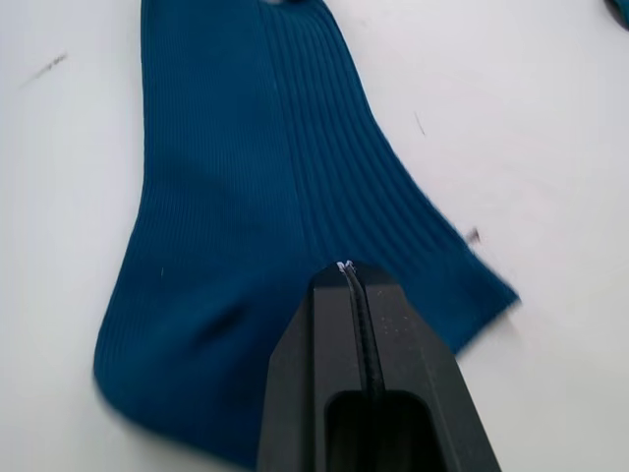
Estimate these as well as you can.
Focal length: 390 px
estimated depth of the point at (134, 202):
0.107 m.
the point at (94, 261) depth:
0.097 m.
the point at (416, 68) camera distance:
0.154 m.
the point at (57, 62)/the point at (111, 315) farther from lens:
The point at (57, 62).
the point at (191, 136) depth:
0.119 m.
the point at (122, 441) depth:
0.079 m.
